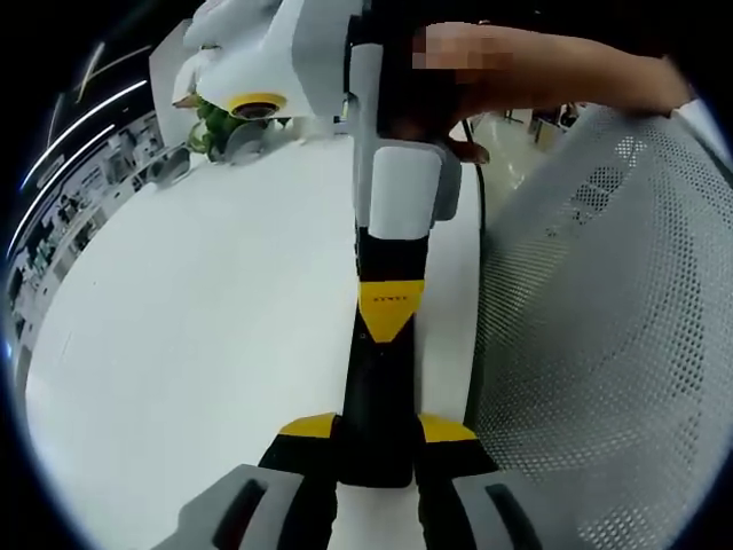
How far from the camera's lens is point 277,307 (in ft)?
0.567

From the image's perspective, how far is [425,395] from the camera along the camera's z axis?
4.99 inches

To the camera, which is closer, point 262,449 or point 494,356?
point 262,449

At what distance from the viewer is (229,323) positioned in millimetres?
164

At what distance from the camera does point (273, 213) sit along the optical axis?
10.14 inches

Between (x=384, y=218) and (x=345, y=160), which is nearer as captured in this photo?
(x=384, y=218)

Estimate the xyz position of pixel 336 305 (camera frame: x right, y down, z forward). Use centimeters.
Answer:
(-3.1, 1.0, 17.3)

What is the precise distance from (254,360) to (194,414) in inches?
2.62

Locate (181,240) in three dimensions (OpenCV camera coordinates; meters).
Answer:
(-0.270, -0.071, 0.245)

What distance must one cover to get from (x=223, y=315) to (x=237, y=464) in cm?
11.7

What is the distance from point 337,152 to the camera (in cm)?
38.5

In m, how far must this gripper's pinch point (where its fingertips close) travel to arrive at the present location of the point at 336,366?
0.031

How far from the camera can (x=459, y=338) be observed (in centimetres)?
14.8

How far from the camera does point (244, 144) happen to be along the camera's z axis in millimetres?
403

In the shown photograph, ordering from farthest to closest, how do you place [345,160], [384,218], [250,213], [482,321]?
[345,160] → [250,213] → [482,321] → [384,218]

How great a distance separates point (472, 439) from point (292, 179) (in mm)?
371

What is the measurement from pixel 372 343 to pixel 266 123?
0.590 m

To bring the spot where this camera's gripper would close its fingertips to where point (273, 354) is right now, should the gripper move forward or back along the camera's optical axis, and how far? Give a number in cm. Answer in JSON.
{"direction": "forward", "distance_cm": 2.4}

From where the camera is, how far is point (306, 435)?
0.080 metres

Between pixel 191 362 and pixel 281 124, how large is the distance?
64.8 cm

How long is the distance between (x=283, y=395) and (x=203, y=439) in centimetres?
7.2

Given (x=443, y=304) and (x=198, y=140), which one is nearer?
(x=443, y=304)

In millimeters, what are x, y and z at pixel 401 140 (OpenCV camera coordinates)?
(7, -44, 60)

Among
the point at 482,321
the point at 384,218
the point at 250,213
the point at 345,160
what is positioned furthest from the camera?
the point at 345,160

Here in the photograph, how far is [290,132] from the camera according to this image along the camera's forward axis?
0.532 meters

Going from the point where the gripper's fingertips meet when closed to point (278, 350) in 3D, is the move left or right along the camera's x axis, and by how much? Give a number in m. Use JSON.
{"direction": "left", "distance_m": 0.065}

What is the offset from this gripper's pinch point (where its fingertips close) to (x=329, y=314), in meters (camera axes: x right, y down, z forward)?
(-0.032, -0.034, 0.044)
